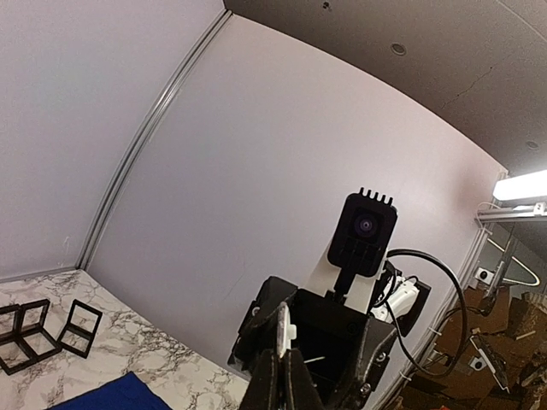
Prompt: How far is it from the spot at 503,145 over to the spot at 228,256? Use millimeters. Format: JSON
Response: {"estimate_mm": 2665}

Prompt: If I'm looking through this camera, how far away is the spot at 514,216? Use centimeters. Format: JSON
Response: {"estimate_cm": 56.0}

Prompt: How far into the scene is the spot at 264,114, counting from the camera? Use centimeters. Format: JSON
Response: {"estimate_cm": 77.7}

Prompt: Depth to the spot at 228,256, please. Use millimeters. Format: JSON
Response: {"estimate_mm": 759}

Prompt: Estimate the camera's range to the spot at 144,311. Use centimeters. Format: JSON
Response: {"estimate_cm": 75.9}

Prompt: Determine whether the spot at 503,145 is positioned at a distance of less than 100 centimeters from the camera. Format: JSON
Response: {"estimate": false}

